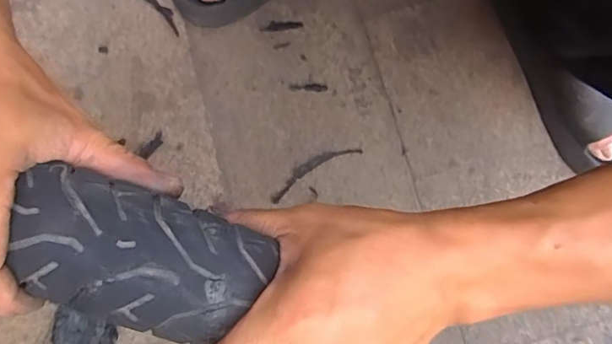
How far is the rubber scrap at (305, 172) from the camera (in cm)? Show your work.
Opposite edges: (270, 201), (360, 147)
Actual size ≈ 11.8 cm
Size in pixels = √((360 − 270)² + (201 − 147)²) = 105 px
Focal length ≈ 530 px
Distance = focal length × actual size / size in pixels = 530 × 11.8 / 105 = 59.6 cm
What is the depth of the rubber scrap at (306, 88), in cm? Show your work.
Opposite edges: (289, 85), (328, 89)
Actual size ≈ 4.5 cm
Size in pixels = √((328 − 289)² + (89 − 85)²) = 39 px
Distance = focal length × actual size / size in pixels = 530 × 4.5 / 39 = 61.2 cm
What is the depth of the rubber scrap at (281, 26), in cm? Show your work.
Opposite edges: (260, 27), (303, 27)
Actual size ≈ 5.1 cm
Size in pixels = 303 − 260 = 43 px
Distance = focal length × actual size / size in pixels = 530 × 5.1 / 43 = 62.9 cm
